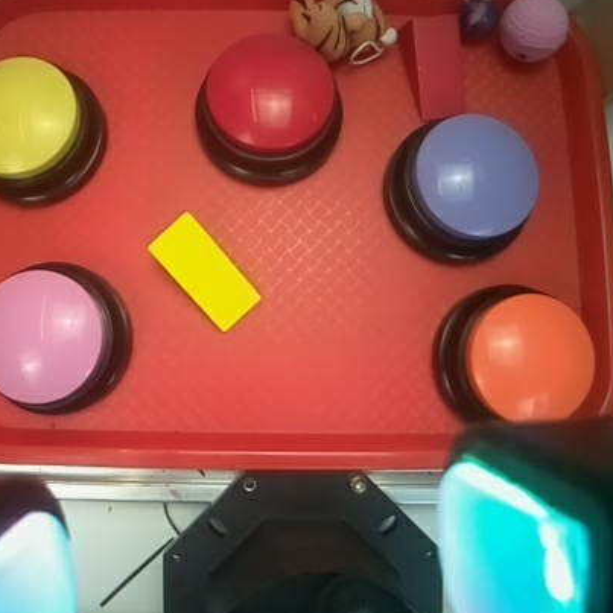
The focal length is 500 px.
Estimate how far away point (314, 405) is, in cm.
29.0
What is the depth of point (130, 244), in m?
0.295
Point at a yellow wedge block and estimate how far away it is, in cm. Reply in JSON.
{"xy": [204, 269], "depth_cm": 27.6}
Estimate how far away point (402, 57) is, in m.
0.304
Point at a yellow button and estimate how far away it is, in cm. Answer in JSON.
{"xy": [20, 120], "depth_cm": 26.1}
